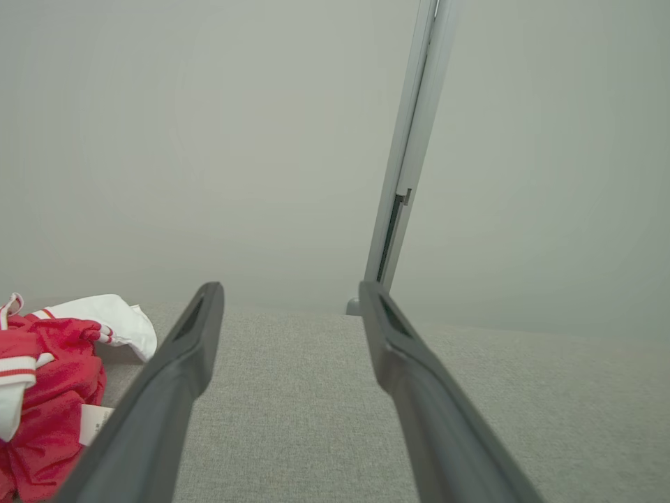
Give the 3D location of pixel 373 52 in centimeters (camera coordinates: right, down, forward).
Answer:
(6.6, -34.7, 61.5)

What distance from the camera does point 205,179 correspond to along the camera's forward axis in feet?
2.159

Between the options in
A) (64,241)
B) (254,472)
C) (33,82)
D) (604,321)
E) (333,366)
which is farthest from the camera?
(604,321)

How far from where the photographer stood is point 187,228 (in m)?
0.689

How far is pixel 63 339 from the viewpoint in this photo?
9.26 inches

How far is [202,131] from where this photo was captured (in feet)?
2.059

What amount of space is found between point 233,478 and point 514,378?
30.5cm

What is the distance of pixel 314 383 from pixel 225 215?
0.471 m

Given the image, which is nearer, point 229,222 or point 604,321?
point 229,222

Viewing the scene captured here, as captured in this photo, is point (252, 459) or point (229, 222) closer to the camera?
point (252, 459)

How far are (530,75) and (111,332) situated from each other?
0.755 m

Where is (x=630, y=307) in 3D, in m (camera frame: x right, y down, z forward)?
(0.671, 0.128, 0.814)

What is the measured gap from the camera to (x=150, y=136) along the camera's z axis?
2.032ft

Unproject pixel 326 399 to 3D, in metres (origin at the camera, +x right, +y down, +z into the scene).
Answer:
(-0.007, 0.130, 0.294)

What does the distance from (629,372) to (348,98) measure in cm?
58.3

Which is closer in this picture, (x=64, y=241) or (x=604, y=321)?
(x=64, y=241)

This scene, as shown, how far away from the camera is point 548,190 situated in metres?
0.713

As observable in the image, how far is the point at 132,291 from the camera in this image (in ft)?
2.375

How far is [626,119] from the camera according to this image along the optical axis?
67.4cm

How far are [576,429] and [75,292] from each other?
0.907 metres

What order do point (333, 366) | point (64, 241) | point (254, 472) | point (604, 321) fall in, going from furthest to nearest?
point (604, 321)
point (64, 241)
point (333, 366)
point (254, 472)

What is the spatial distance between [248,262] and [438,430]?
698 millimetres

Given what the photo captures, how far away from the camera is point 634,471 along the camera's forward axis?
0.274 metres
